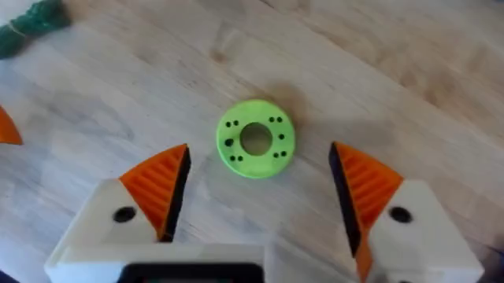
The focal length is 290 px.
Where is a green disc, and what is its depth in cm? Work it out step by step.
Position in the image: (254, 115)
Edges: (216, 139), (294, 139)
Size in the image = 294 - 216 = 78 px
Real size ≈ 8.6 cm
Depth = focal length · real size / size in the image = 290 · 8.6 / 78 = 32.0 cm
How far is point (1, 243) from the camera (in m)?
0.35
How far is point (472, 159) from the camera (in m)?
0.33
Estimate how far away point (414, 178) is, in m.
0.33
